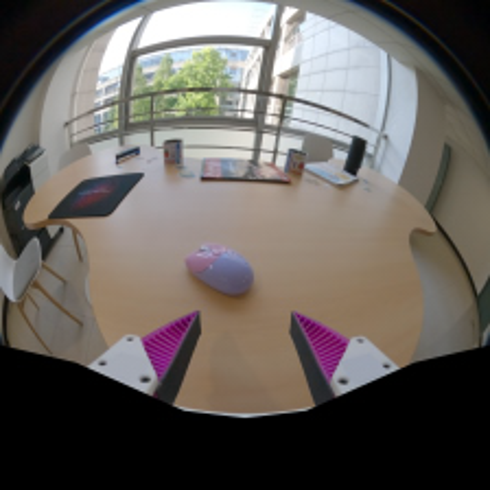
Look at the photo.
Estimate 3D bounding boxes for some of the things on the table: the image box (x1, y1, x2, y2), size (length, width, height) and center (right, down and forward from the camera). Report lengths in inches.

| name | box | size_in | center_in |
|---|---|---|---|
| purple pink computer mouse | [186, 243, 254, 295] | [3.6, 2.0, 1.6] | [-1.4, 1.4, 10.1] |

